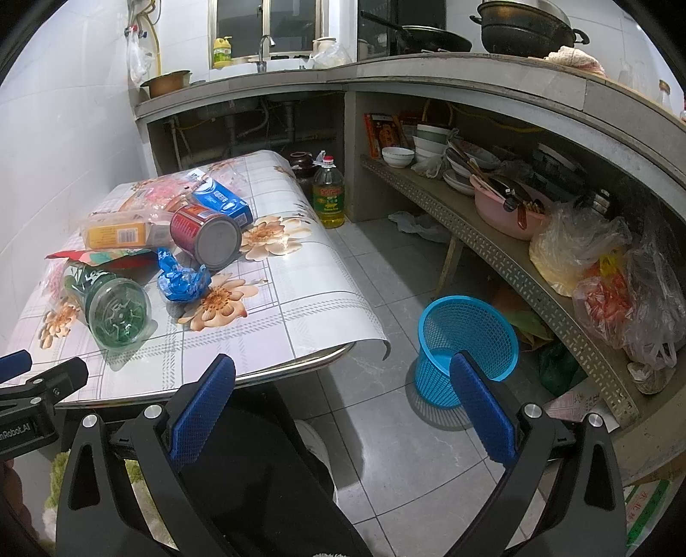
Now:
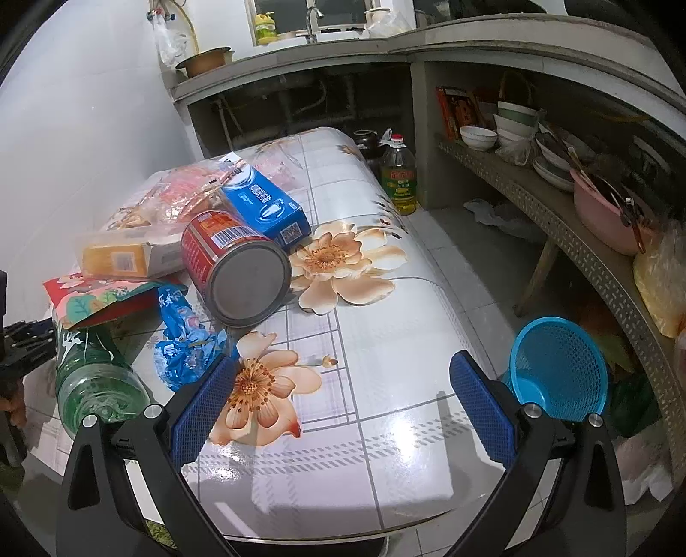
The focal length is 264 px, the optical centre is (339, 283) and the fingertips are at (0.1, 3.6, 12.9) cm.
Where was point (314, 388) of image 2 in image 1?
[254, 293]
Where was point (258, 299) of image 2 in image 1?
[222, 253]
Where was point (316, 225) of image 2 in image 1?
[256, 218]
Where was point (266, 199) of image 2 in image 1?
[225, 199]
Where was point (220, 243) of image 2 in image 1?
[203, 216]
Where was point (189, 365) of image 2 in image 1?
[184, 279]
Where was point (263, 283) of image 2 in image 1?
[225, 243]
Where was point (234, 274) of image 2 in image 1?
[209, 236]
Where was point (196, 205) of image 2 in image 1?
[175, 203]
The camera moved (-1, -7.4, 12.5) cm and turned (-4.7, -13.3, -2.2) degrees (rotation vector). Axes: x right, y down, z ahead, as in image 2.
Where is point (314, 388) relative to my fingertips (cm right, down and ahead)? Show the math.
Match in image 1: (254, 293)
Lens distortion: small
Corrected for the turn = (254, 293) rotated by (4.7, 13.3, 2.2) degrees = (318, 269)
Parallax in y = 269 - 388 = -119 px
Pixels from centre = 269 - 283 = -14 px
Depth = (focal length * move down - pixels from centre * move ahead) / parallax = (264 * (-7.4) - (-14) * 12.5) / (-119) = (-1953.6 - (-175)) / (-119) = -1778.6 / (-119) = 14.9 cm
Right of the camera: about -1.5 cm
Down from the camera: about 6.3 cm
Offset = (right, down, depth) - fingertips = (-1.5, 6.3, 14.9) - (0.1, 3.6, 12.9) = (-1.6, 2.7, 2.0) cm
If I closed now, would that point be between the fingertips? no
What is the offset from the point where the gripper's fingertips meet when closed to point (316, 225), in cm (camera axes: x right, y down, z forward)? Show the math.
Match in image 1: (256, 218)
Lens distortion: too large to triangulate
Estimated depth: about 26.2 cm
Right of the camera: about -2.4 cm
Down from the camera: about -5.9 cm
Offset = (right, down, depth) - fingertips = (-2.4, -5.9, 26.2) - (0.1, 3.6, 12.9) = (-2.5, -9.5, 13.3) cm
If I closed now, would that point be between the fingertips? no
